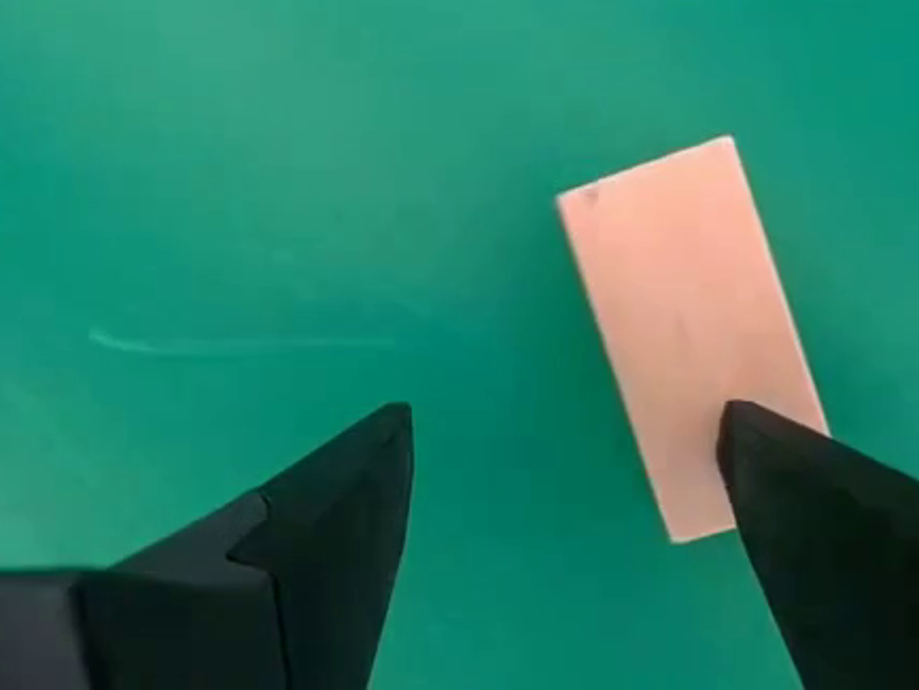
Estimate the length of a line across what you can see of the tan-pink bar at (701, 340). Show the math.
Physical span ≈ 3.2 cm
Endpoints: (611, 371), (788, 312)
Span in the image = √((788 - 611)² + (371 - 312)²) = 187 px
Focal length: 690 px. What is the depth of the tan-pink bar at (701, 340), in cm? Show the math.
Distance from the camera = focal length · physical span / span in the image = 690 · 3.2 / 187 = 11.8 cm
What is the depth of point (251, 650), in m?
0.053
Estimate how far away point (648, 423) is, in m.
0.124
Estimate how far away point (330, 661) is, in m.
0.070
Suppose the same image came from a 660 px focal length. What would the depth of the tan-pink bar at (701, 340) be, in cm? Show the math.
Distance from the camera = focal length · physical span / span in the image = 660 · 3.2 / 187 = 11.3 cm
